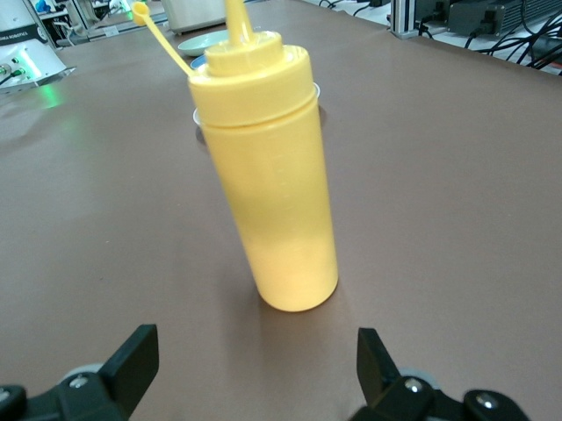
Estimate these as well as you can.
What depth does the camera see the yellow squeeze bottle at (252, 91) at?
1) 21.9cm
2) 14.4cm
2
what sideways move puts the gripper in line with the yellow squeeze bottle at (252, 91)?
Left by 0.2cm
